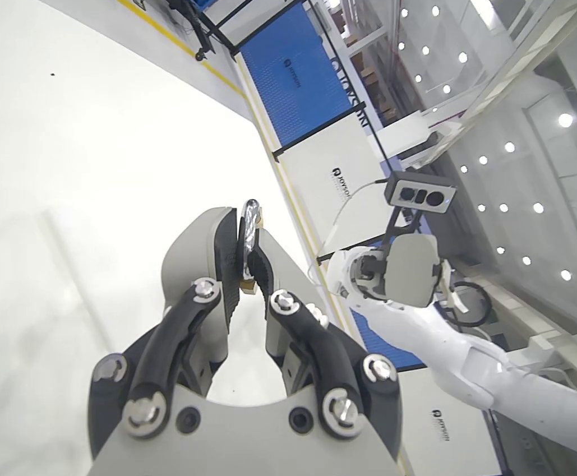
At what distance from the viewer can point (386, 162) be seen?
307.3 cm

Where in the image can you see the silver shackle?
[251, 220]

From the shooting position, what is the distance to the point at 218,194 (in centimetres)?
43.0

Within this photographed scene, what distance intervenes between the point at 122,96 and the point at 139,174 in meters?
0.106

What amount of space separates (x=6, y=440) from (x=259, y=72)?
155.17 inches

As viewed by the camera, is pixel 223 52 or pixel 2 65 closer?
pixel 2 65

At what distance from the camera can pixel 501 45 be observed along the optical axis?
4.373 meters

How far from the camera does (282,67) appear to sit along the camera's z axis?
325.3 centimetres

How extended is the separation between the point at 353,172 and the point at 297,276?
10.815 ft

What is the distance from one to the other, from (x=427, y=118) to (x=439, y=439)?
16.158ft

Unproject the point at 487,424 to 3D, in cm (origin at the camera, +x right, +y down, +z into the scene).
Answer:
(222.3, 207.9, 310.1)

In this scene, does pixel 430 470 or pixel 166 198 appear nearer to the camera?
pixel 166 198

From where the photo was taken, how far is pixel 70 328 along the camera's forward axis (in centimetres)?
17.0

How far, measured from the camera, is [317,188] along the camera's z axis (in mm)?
3417

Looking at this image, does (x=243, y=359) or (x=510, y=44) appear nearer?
(x=243, y=359)

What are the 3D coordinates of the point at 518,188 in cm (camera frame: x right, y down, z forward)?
(424.7, -90.7, 528.6)

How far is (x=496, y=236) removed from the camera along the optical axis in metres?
6.103

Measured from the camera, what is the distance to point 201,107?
478 millimetres
